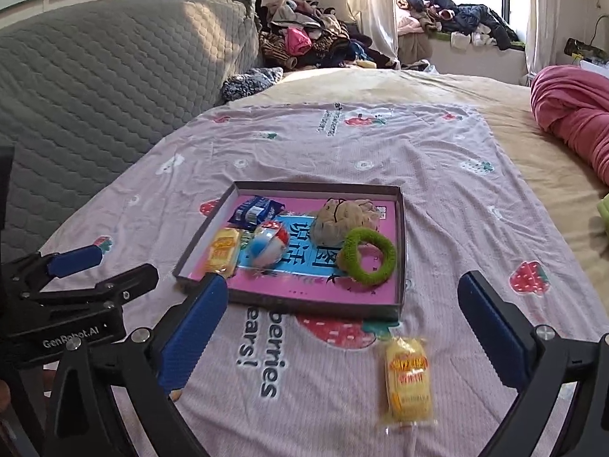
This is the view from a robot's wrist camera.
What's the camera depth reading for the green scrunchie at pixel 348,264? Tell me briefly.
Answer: Roughly 32.4 cm from the viewpoint.
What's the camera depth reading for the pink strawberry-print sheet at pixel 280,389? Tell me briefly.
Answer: Roughly 22.0 cm from the viewpoint.
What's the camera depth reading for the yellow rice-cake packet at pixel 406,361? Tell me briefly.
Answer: Roughly 22.1 cm from the viewpoint.
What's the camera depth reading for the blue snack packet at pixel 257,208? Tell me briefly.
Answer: Roughly 43.0 cm from the viewpoint.
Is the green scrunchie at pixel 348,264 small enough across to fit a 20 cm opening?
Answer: Yes
